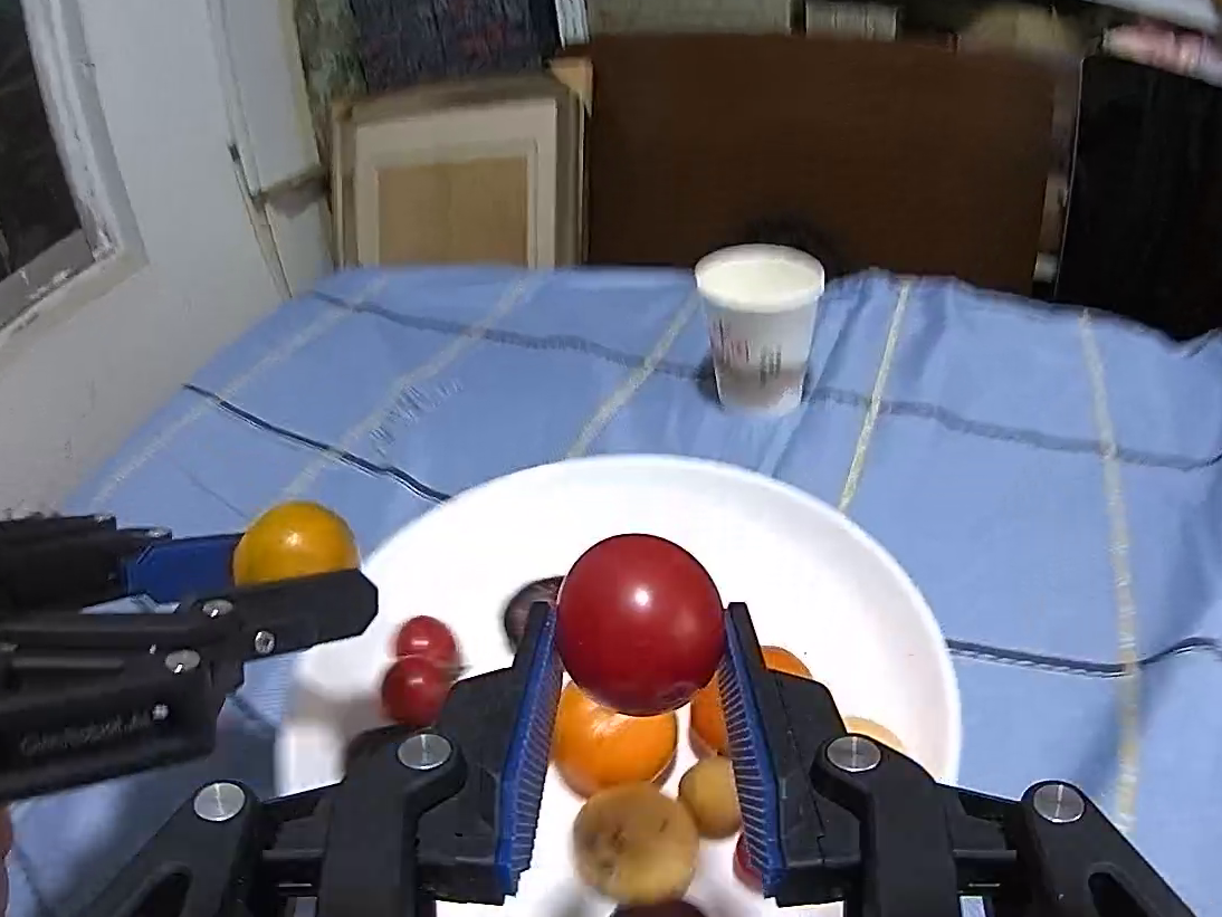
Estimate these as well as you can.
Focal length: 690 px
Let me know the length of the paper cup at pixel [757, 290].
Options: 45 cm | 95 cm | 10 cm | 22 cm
10 cm
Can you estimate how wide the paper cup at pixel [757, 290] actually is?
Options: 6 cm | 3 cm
6 cm
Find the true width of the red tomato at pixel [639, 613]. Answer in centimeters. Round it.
3 cm
